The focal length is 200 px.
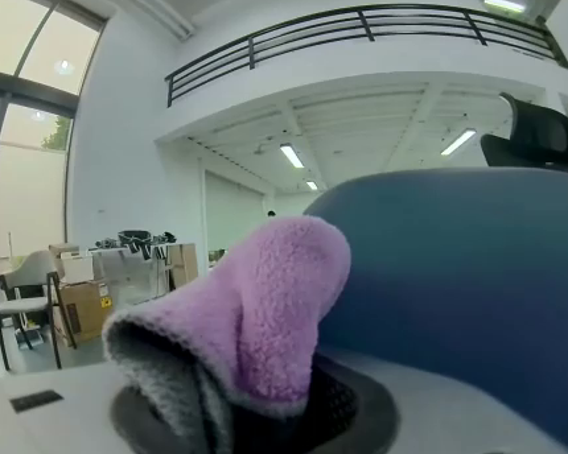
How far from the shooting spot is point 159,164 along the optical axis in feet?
8.528

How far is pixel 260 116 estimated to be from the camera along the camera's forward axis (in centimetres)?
272.2

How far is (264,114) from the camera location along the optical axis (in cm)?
266.6

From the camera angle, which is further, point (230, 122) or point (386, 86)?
point (230, 122)

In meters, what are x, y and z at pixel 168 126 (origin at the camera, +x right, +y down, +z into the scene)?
(-1.587, -1.462, 2.400)

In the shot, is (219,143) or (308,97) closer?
(308,97)

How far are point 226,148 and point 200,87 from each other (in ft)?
4.461

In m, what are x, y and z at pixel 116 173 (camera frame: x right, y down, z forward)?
(-2.027, -0.705, 1.945)

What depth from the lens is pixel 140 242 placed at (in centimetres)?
158.9

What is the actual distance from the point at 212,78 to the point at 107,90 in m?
1.397

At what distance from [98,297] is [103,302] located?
71 mm

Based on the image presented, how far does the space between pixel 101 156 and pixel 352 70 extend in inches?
112.84

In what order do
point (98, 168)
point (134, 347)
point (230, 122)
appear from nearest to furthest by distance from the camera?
point (134, 347) < point (98, 168) < point (230, 122)

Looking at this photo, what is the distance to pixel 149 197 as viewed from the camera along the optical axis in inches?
96.60

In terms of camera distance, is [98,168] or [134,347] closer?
[134,347]

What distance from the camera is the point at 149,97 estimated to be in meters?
2.316

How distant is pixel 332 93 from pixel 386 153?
257.8 centimetres

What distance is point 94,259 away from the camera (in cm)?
126.3

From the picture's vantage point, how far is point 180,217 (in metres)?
3.060

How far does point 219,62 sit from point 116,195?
90.53 inches

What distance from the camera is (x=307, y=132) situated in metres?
3.326

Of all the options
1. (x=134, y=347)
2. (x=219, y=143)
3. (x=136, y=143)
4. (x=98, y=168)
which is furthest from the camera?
(x=219, y=143)

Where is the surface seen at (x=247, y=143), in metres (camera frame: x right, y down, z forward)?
(-0.658, -1.586, 3.586)
